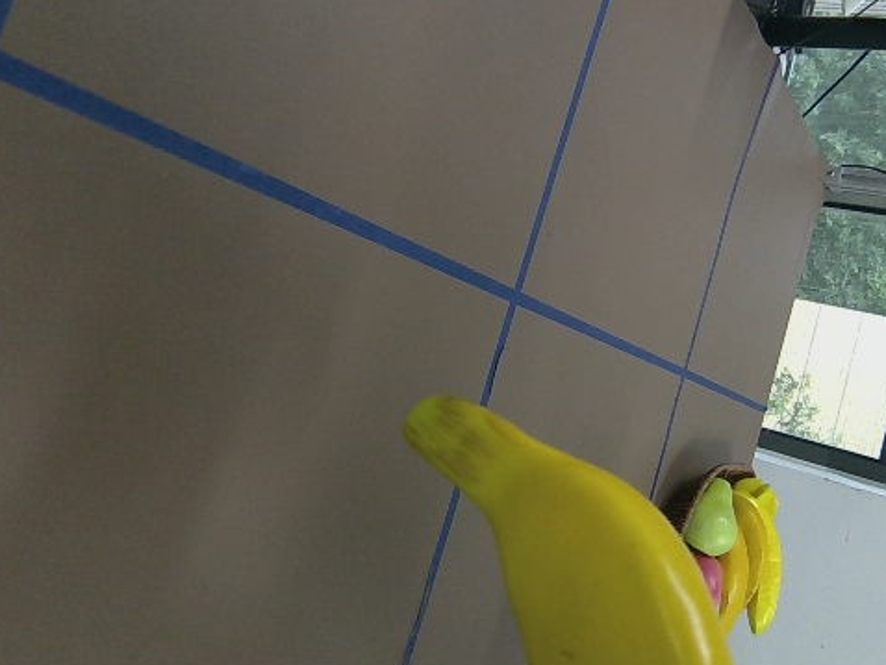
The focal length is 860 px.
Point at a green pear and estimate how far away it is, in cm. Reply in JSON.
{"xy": [710, 532], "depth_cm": 97.6}
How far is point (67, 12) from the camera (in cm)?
32.9
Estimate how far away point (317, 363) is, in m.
0.481
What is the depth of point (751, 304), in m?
1.165
